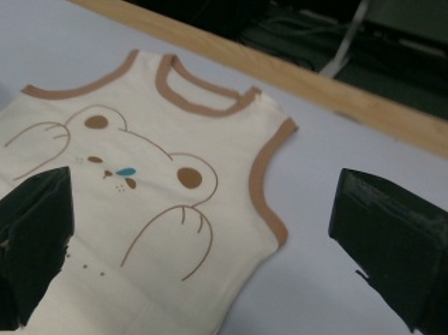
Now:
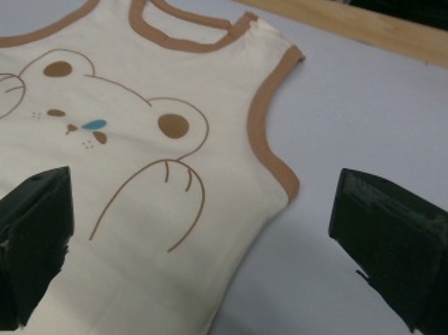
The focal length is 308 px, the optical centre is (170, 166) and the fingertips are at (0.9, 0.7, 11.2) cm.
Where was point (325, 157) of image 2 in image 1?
[311, 213]
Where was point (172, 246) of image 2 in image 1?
[186, 276]
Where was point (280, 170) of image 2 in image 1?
[273, 221]
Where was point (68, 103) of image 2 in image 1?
[105, 152]
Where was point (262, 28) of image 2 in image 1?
[264, 101]
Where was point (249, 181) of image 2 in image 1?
[248, 228]
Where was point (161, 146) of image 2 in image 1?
[179, 194]
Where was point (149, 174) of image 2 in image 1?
[168, 216]
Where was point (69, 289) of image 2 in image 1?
[103, 304]
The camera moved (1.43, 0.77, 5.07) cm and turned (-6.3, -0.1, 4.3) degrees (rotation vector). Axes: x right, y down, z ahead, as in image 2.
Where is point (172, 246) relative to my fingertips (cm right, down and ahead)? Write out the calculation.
Same point in image 1: (186, 276)
Lens distortion: small
Corrected for the turn = (186, 276) rotated by (6.3, 0.1, -4.3) degrees = (193, 238)
Parallax in x = 193 - 172 = 21 px
Pixels from centre = 193 - 170 = 23 px
Depth = (focal length × move right - pixels from centre × move ahead) / parallax = (308 × 1.43 - 23 × 5.07) / 21 = (440.44 - 116.61) / 21 = 323.83 / 21 = 15.4 cm
Right of the camera = (x - centre x) × depth / focal length = (172 - 170) × 15.4 / 308 = 0.1 cm
Down from the camera = (y - centre y) × depth / focal length = (246 - 166) × 15.4 / 308 = 4.0 cm
Offset = (right, down, depth) - fingertips = (0.1, 4.0, 15.4) - (0.9, 0.7, 11.2) = (-0.8, 3.3, 4.2) cm
Is that point where the fingertips would close? no
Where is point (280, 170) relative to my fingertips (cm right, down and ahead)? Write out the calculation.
Same point in image 1: (273, 221)
Lens distortion: small
Corrected for the turn = (273, 221) rotated by (6.3, 0.1, -4.3) degrees = (275, 179)
Parallax in y = 179 - 170 = 9 px, too small to triangulate
Depth ≈ 18.9 cm
Right of the camera = (x - centre x) × depth / focal length = (280 - 170) × 18.9 / 308 = 6.8 cm
Down from the camera = (y - centre y) × depth / focal length = (170 - 166) × 18.9 / 308 = 0.2 cm
Offset = (right, down, depth) - fingertips = (6.8, 0.2, 18.9) - (0.9, 0.7, 11.2) = (5.9, -0.5, 7.7) cm
Is that point where the fingertips would close? no
